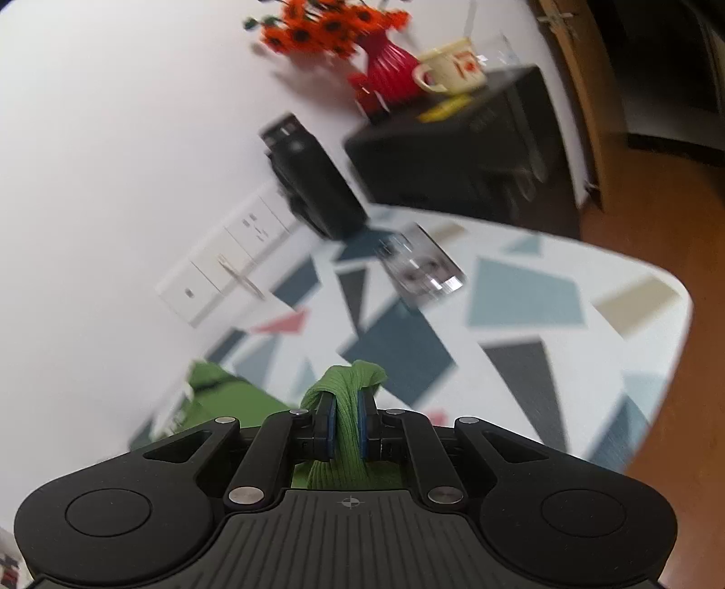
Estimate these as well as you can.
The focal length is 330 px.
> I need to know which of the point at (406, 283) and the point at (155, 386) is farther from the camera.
That's the point at (155, 386).
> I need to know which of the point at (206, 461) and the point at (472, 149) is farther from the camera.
That's the point at (472, 149).
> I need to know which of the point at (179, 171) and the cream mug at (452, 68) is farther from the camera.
That's the point at (179, 171).
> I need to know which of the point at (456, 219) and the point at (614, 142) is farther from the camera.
That's the point at (614, 142).
